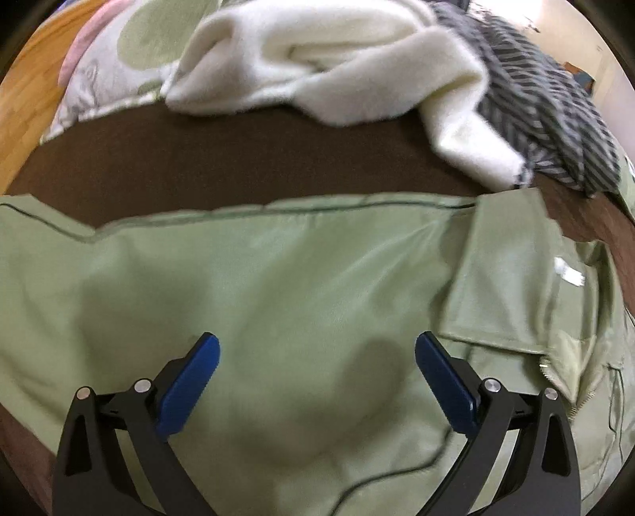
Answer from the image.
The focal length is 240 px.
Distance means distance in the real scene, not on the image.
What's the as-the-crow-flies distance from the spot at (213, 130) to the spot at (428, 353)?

268 millimetres

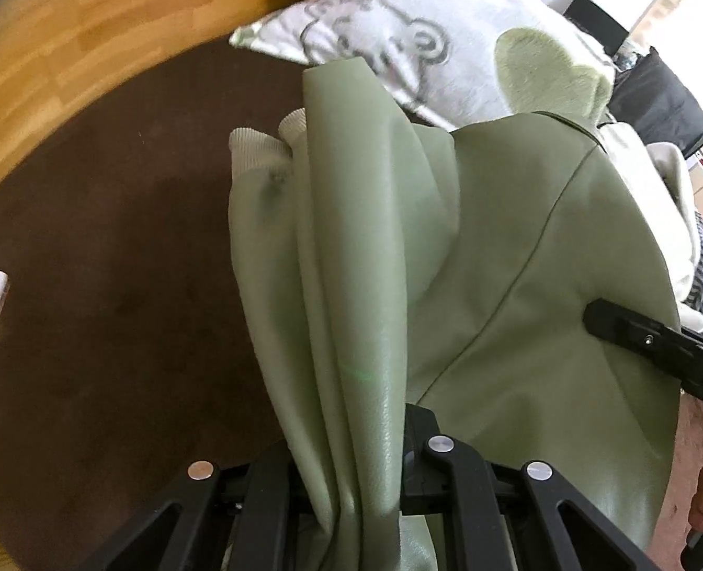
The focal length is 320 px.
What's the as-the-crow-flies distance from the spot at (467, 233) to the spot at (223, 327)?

193 millimetres

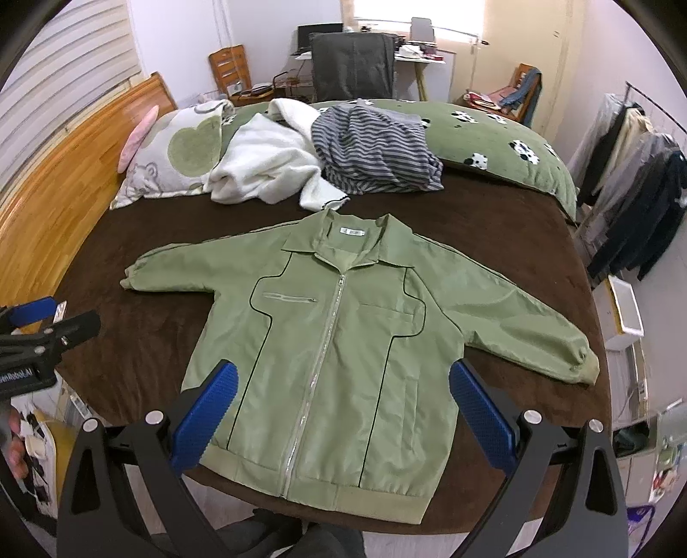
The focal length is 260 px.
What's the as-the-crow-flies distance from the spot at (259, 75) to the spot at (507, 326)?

2598 millimetres

